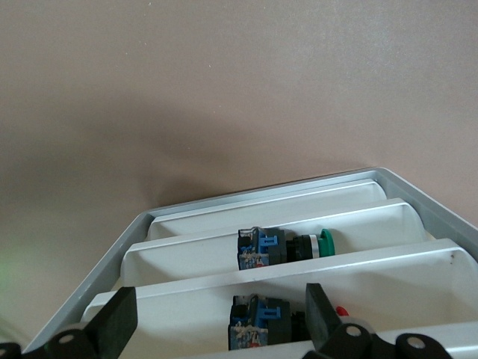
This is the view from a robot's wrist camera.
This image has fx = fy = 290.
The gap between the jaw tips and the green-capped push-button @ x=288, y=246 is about 8 cm.
